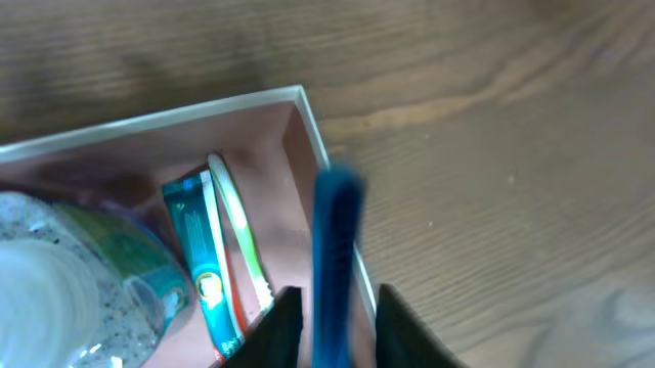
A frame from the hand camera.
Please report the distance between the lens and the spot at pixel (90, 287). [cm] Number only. 10.1
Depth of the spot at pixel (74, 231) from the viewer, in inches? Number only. 4.4
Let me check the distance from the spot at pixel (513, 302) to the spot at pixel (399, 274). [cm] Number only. 9.7
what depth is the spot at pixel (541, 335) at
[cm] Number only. 25.6
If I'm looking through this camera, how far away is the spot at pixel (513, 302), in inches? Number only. 10.0
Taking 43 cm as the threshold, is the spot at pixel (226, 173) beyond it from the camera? no
